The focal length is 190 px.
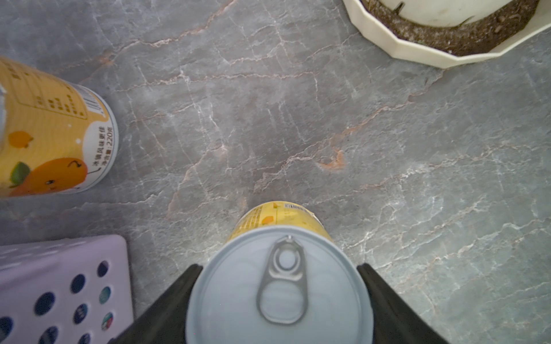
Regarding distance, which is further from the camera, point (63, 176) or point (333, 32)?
point (333, 32)

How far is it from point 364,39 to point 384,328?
0.513ft

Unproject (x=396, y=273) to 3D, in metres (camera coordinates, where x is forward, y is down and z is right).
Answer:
(0.137, 0.070, 0.085)

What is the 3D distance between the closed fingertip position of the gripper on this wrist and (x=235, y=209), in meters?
0.058

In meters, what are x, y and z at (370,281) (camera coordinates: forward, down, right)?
(0.079, 0.044, 0.039)

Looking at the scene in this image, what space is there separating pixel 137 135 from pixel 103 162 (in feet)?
0.088

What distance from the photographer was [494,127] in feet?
0.447

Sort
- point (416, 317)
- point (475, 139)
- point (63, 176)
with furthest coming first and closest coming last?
point (475, 139), point (63, 176), point (416, 317)

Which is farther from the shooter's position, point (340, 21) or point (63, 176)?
point (340, 21)

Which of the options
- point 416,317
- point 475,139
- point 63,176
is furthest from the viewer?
point 475,139

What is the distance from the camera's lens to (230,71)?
139mm

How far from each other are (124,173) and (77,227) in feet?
0.165

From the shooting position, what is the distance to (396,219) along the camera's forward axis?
0.137 m

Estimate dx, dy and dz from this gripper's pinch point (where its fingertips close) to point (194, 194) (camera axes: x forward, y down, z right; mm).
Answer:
(44, -33, -60)

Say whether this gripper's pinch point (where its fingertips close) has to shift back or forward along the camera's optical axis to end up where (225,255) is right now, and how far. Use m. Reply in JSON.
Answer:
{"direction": "back", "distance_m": 0.023}

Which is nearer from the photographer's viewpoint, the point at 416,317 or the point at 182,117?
the point at 416,317

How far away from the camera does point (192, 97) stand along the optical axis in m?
0.139

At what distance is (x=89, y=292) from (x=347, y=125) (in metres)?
0.182

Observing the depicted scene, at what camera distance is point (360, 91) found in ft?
0.451

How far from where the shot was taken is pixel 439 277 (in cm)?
13.7

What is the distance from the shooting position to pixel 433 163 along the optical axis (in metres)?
0.137

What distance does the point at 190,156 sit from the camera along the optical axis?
0.139 meters

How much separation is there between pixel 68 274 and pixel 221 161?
3.73 inches

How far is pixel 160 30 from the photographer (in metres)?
0.139

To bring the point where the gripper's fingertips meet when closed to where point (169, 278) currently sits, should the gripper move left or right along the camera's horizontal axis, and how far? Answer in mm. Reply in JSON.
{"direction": "left", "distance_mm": 78}

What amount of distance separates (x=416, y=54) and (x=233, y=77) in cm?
12.4

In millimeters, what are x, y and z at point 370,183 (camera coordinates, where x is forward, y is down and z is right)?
(138, 11, 67)
